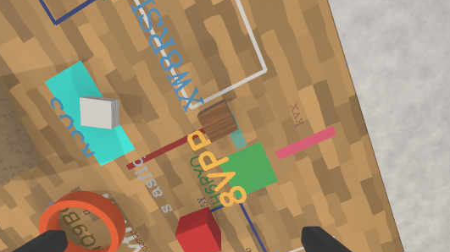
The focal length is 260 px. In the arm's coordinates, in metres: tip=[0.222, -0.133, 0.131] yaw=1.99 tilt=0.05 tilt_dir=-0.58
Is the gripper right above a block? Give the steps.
Block: pixel (217, 121)
Going straight down, the gripper lands at: (207, 134)
Offset right in the image ≈ 0.010 m
Offset up in the image ≈ 0.012 m
Image right, in the arm's axes = (cos(yaw), sin(yaw)) = (cos(1.99), sin(1.99)) = (-0.407, 0.913)
Image up, in the arm's axes = (-sin(yaw), cos(yaw)) = (-0.913, -0.407)
Move = offset right × image right + offset up × image up = 0.010 × (-0.407, 0.913) + 0.012 × (-0.913, -0.407) = (-0.015, 0.004) m
Target = tip + move = (0.222, -0.133) + (-0.015, 0.004) = (0.207, -0.129) m
Length of the move = √((-0.015)² + 0.004²) = 0.016 m
Lined up (within 0.02 m)? 0.016 < 0.02, so yes
